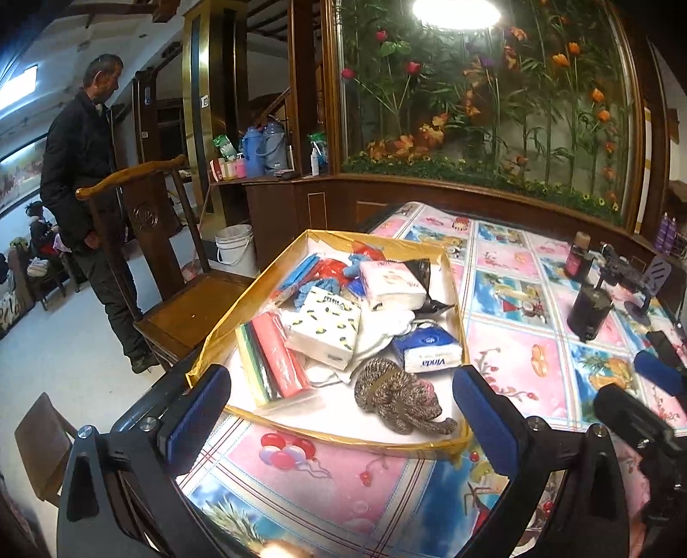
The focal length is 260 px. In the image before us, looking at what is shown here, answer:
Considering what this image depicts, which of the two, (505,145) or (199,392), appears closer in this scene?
(199,392)

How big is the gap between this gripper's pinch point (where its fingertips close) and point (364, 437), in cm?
10.4

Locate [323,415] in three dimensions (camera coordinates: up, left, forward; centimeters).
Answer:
(-10.7, 1.6, 20.4)

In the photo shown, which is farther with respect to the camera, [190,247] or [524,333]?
[190,247]

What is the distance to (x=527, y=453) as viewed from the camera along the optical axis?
5.1 cm

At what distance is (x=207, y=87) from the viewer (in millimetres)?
1408

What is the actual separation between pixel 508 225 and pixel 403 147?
89.2 cm

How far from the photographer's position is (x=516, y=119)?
93.5cm

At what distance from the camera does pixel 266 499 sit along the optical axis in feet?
0.467

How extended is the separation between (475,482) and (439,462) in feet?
0.121

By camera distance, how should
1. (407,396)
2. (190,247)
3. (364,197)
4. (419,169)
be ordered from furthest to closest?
(190,247)
(364,197)
(419,169)
(407,396)

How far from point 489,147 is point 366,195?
0.765 meters

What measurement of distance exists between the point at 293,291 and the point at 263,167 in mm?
1569

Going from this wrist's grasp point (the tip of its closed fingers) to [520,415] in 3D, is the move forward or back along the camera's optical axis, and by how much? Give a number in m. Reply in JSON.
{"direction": "back", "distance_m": 0.064}

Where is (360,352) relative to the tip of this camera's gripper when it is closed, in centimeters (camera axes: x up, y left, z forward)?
(-2.2, -1.6, 9.7)

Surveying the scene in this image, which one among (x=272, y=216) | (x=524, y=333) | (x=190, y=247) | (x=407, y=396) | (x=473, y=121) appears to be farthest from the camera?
(x=190, y=247)

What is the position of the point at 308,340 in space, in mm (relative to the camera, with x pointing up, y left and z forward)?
(-41, 27, 204)

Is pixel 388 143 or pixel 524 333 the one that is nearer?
pixel 524 333

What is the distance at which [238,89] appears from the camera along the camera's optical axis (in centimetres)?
162.6

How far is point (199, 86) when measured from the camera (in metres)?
1.422

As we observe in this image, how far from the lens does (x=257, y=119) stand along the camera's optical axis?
67.12 inches

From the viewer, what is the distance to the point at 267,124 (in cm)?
148.1

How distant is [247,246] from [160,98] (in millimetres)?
3336

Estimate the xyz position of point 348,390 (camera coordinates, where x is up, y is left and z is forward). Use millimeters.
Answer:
(-92, -5, 226)

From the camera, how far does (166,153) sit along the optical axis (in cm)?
300.9

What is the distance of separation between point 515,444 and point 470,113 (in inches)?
58.47

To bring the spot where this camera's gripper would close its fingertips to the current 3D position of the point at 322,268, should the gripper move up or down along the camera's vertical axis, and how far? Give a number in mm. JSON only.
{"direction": "up", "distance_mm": 61}
